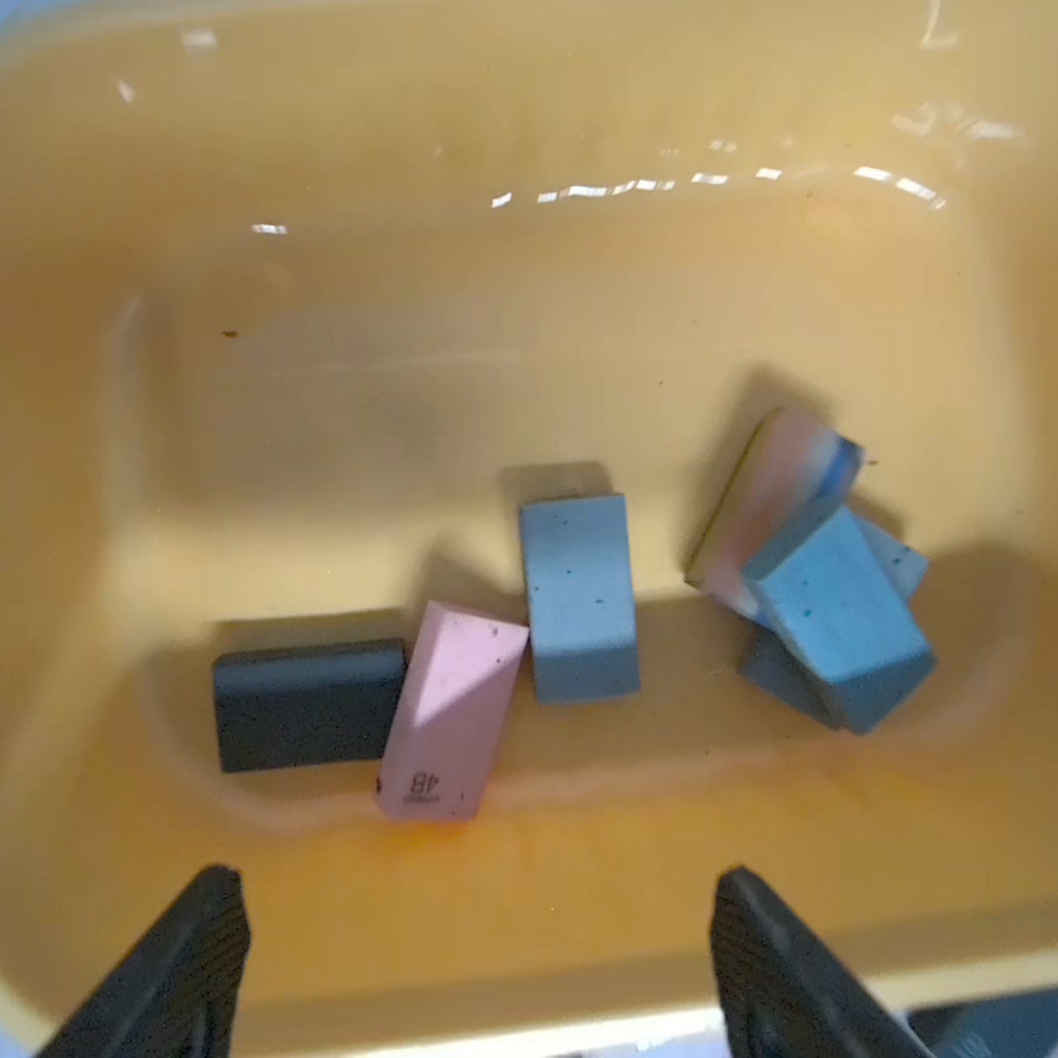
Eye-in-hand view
Q1. Someone wants to drag the teal eraser at <822, 587> to the grey-blue eraser at <577, 530>. Do they drag it right or left in the picture?
A1. left

Q2. what move in the camera's directions, left/right, up/down and forward/back, gets the pink eraser at <457, 675> to where the grey-blue eraser at <577, 530> is? In inches, please. Count right and down and forward as positive.
A2. (1.1, -1.1, 0.2)

Q3. Would the teal eraser at <822, 587> turn out narrow enough for fingers spreading to 0.5 inches?
A3. no

Q4. With an aperture of 0.4 inches, is the gripper wide enough for the grey-blue eraser at <577, 530>?
A4. no

Q5. Is the width of the pink eraser at <457, 675> larger than 1.6 inches?
A5. no

